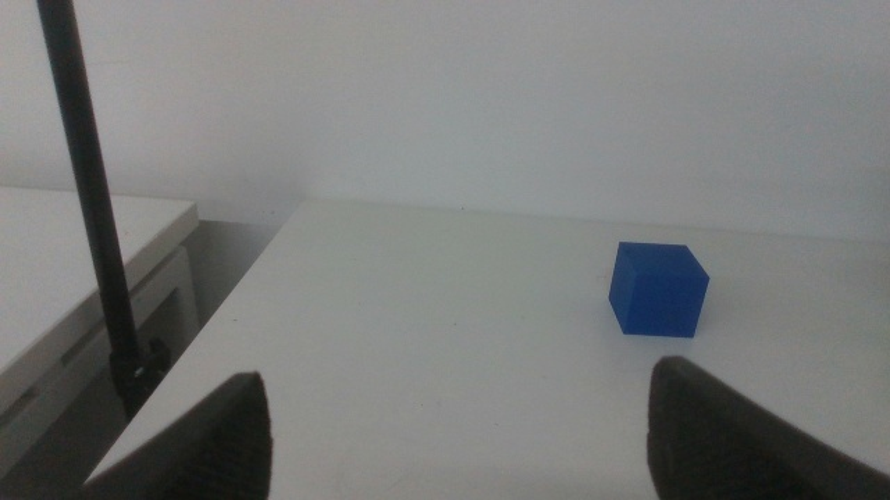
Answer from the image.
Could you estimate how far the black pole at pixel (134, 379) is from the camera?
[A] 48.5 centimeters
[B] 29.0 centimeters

A

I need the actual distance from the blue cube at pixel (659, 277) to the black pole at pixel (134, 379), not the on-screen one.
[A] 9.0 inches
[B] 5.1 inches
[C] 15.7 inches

C

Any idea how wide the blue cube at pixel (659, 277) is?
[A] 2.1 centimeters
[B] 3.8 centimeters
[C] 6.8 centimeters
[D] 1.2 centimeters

C

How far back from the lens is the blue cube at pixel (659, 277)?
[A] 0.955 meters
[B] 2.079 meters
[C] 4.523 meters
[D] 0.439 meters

D

